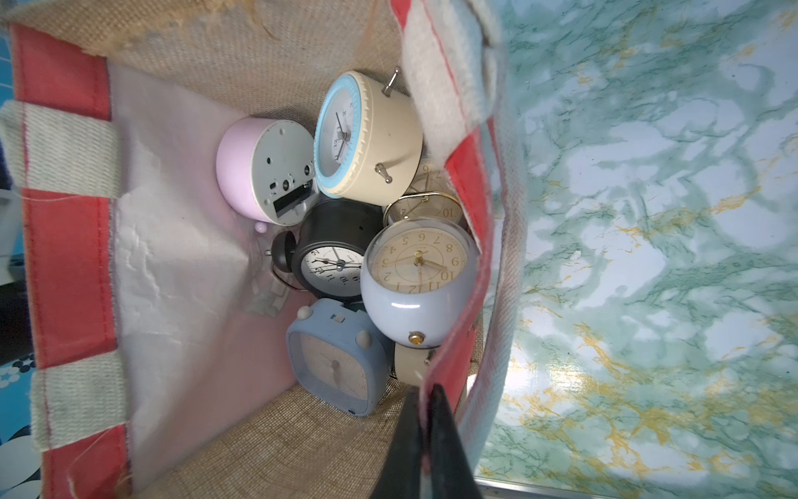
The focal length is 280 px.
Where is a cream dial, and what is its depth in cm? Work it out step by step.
Location: (422, 258)
Opposite edges: (371, 275), (463, 247)
Apparent size = √((463 − 371)² + (275 − 247)²) = 96 px
Real size ≈ 6.6 cm
Distance from the camera = focal length × real size / apparent size = 280 × 6.6 / 96 = 19.2 cm
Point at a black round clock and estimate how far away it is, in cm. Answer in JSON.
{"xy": [342, 224], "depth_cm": 23.2}
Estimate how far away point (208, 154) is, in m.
0.212
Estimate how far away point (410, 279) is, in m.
0.185
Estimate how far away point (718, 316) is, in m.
0.245
